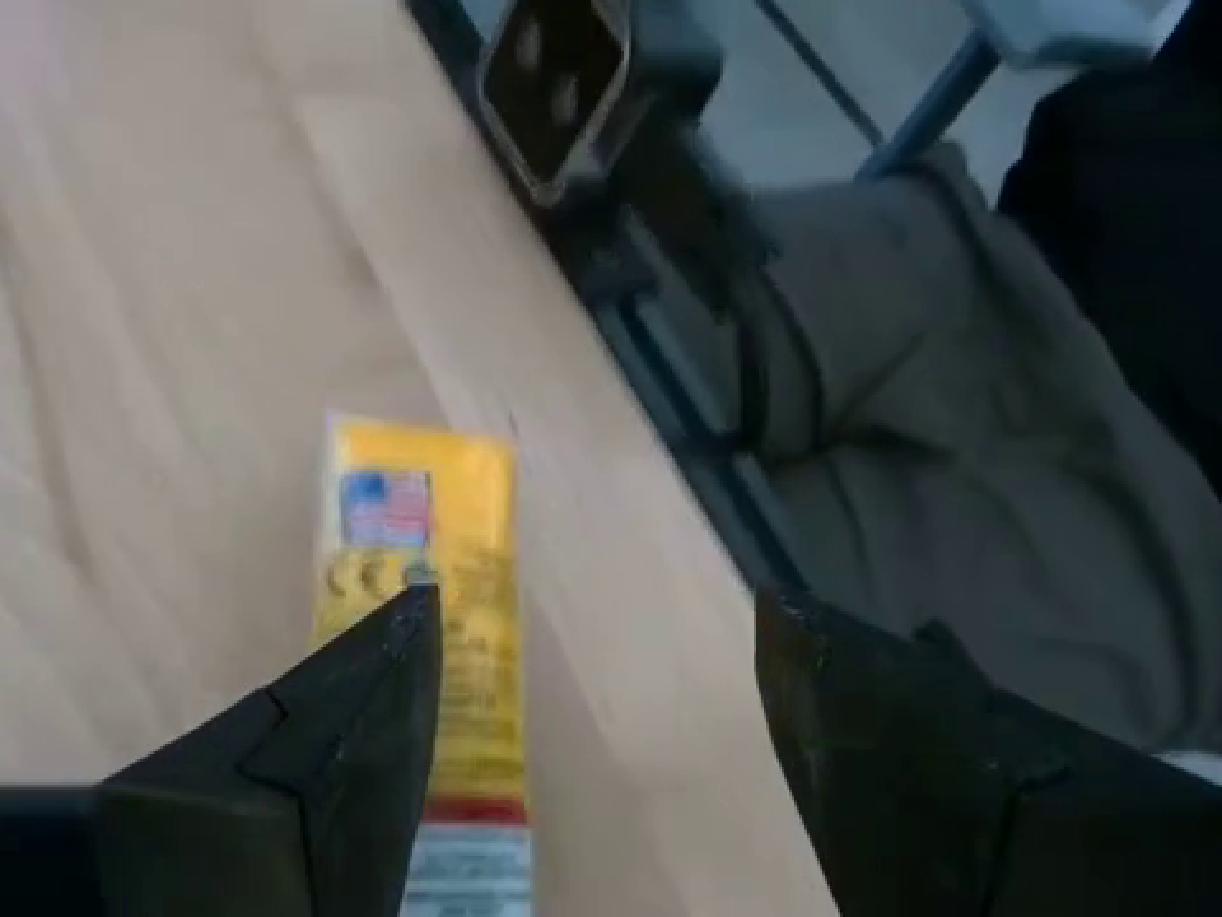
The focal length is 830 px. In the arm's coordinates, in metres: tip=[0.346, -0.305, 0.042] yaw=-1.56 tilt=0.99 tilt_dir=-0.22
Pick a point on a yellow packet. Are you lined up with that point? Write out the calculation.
Yellow packet: pixel (474, 612)
Going straight down, the gripper lands at: (529, 678)
Gap right in the image ≈ -0.010 m
Gap up in the image ≈ 0.009 m
Image right, in the arm's axes = (cos(yaw), sin(yaw)) = (cos(-1.56), sin(-1.56)) = (0.011, -1.000)
Image up, in the arm's axes = (-sin(yaw), cos(yaw)) = (1.000, 0.011)
Move = gap right × image right + gap up × image up = -0.010 × (0.011, -1.000) + 0.009 × (1.000, 0.011) = (0.009, 0.010) m
New position = tip + move = (0.346, -0.305) + (0.009, 0.010) = (0.355, -0.295) m
Length of the move = √(0.009² + 0.010²) = 0.013 m
Lined up (within 0.02 m)? 0.013 < 0.02, so yes
